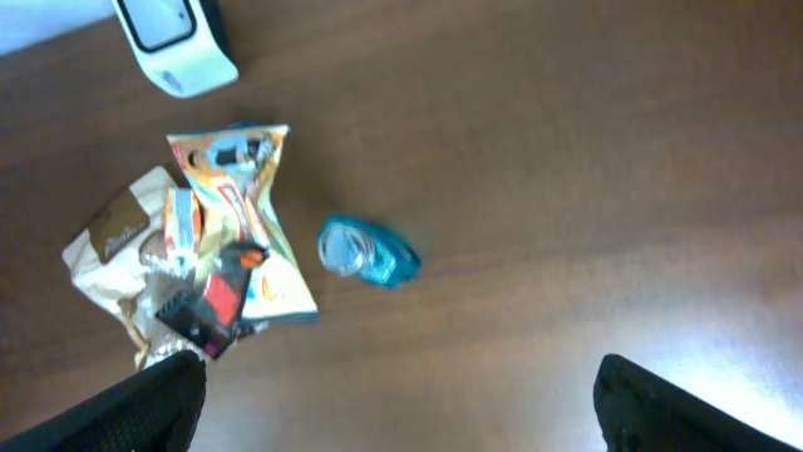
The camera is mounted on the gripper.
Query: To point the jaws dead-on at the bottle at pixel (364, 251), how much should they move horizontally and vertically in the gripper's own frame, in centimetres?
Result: 2.3 cm left and 5.6 cm down
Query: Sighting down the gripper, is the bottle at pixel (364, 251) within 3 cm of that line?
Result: no
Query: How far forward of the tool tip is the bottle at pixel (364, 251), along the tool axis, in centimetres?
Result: 16.4 cm
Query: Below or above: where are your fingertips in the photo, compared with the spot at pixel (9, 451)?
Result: above
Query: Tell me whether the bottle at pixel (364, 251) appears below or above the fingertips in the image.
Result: above
